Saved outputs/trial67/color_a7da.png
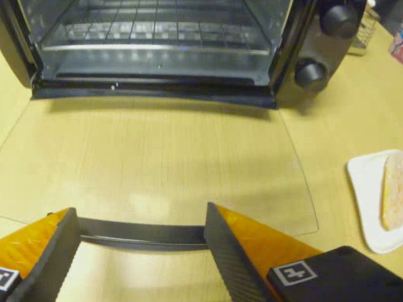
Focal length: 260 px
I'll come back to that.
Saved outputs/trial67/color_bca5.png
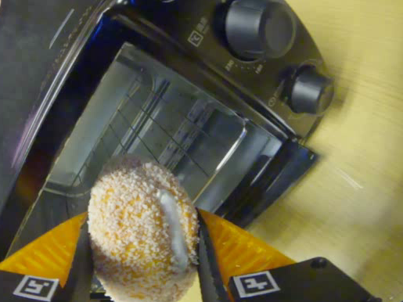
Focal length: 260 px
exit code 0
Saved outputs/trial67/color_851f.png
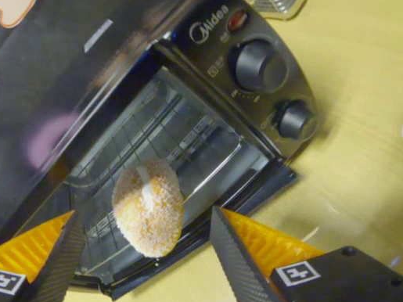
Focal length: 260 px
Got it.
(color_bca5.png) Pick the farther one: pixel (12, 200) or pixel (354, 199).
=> Pixel (354, 199).
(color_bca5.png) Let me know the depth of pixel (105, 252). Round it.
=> Approx. 10cm.
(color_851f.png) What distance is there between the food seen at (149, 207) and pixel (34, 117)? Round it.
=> Approx. 65cm.
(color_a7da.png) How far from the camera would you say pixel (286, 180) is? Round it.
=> Approx. 25cm.
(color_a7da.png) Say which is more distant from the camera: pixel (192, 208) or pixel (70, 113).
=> Pixel (70, 113).
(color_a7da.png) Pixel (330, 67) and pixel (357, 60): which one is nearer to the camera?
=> Pixel (330, 67).
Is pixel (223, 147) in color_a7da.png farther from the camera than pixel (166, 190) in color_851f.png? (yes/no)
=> Yes.
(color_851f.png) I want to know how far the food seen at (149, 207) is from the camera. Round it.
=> Approx. 16cm.
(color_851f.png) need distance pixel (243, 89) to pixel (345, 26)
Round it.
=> Approx. 26cm.
